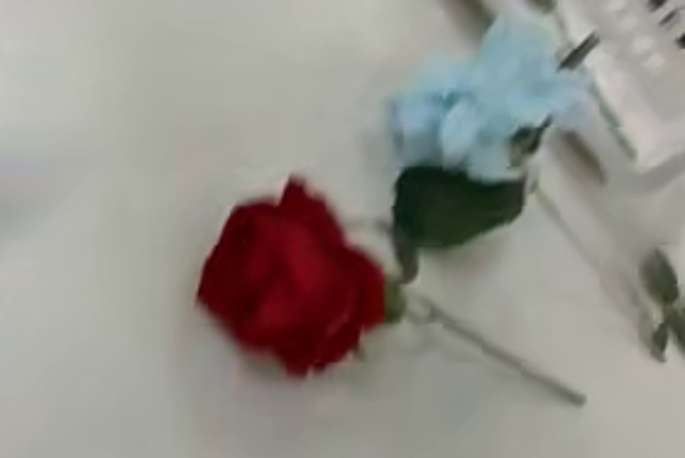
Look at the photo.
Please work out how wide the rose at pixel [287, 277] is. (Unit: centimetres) 8.6 cm
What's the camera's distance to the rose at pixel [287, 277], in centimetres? 43.3 cm
